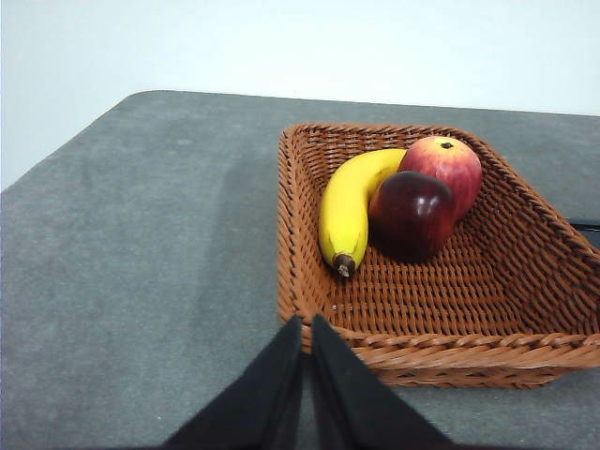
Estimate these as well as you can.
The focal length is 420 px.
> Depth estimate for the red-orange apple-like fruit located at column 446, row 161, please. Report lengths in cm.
33.6 cm, roughly.
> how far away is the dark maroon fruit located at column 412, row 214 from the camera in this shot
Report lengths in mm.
Somewhere near 298 mm.
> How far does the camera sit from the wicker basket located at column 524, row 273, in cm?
29.5 cm or so.
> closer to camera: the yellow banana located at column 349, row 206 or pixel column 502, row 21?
It looks like the yellow banana located at column 349, row 206 is nearer.
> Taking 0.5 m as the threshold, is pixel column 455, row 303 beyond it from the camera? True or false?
false
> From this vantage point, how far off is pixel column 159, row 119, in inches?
I'd estimate 23.5 in.
